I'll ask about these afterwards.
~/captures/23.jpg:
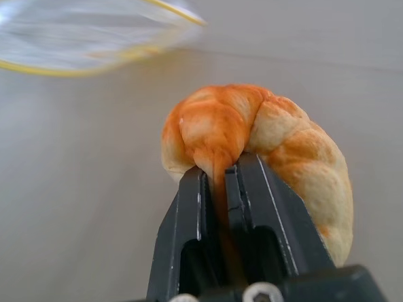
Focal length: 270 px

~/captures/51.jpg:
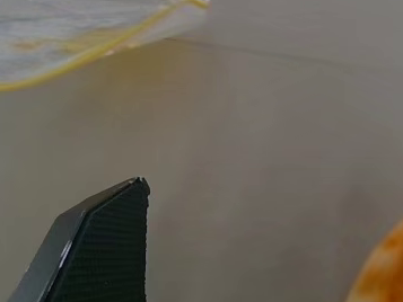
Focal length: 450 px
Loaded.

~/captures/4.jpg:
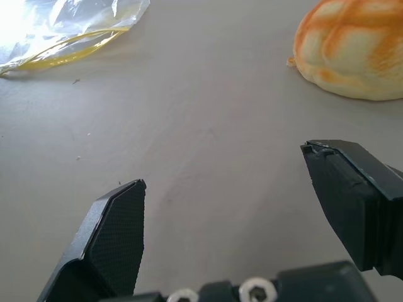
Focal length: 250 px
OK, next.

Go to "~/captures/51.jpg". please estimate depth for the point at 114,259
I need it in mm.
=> 87 mm, roughly.
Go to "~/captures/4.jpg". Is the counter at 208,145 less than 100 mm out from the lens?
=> nope
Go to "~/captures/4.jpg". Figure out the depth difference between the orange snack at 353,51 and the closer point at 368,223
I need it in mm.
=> Depth difference is 69 mm.
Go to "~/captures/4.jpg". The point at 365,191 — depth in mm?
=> Roughly 62 mm from the viewpoint.
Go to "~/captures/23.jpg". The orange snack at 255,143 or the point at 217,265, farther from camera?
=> The orange snack at 255,143 lies farther out.
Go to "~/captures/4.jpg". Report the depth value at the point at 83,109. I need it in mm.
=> Maybe 203 mm.
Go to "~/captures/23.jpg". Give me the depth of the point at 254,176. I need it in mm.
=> I'd say 73 mm.
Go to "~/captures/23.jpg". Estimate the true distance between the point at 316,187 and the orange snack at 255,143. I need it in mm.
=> Roughly 25 mm in a straight line.
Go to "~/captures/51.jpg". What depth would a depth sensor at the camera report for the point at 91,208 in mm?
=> Maybe 87 mm.
